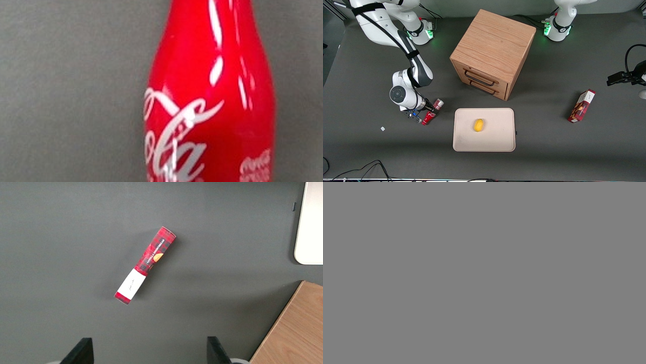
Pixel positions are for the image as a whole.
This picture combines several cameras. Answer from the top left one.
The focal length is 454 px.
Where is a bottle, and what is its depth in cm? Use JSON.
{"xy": [212, 161], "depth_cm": 15.5}
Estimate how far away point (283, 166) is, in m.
0.215
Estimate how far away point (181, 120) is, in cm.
15.3
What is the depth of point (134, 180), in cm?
21.6
